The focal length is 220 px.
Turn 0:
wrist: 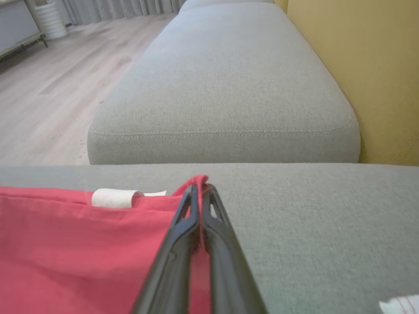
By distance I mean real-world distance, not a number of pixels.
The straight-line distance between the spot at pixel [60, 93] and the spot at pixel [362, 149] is 1678 mm.
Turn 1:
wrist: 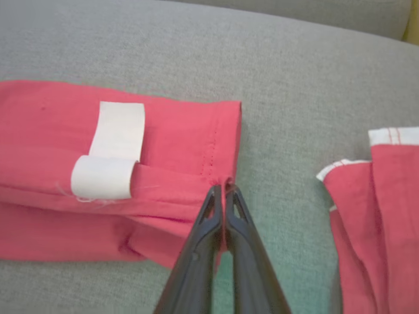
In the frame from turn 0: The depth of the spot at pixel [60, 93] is 1411 mm.
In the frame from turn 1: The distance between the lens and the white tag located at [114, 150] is 118 mm.
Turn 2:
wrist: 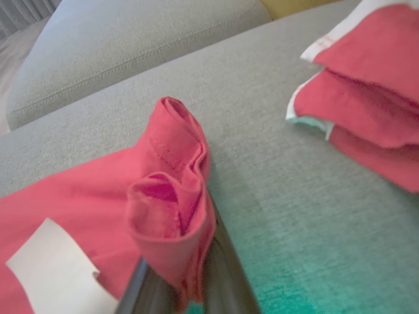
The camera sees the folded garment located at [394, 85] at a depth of 97 mm.
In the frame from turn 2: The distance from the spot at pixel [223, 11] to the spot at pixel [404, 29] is 348 mm.
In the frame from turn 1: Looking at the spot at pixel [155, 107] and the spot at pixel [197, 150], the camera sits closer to the spot at pixel [197, 150].
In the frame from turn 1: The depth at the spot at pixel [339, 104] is 177 mm.
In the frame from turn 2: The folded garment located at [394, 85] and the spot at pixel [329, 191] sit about 51 mm from each other.
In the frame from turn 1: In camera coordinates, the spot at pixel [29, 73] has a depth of 196 mm.
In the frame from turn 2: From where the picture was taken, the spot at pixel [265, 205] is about 110 mm away.
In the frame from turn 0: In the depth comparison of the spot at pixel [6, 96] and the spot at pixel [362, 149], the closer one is the spot at pixel [362, 149].
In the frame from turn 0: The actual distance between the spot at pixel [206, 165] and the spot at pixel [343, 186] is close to 168 mm.
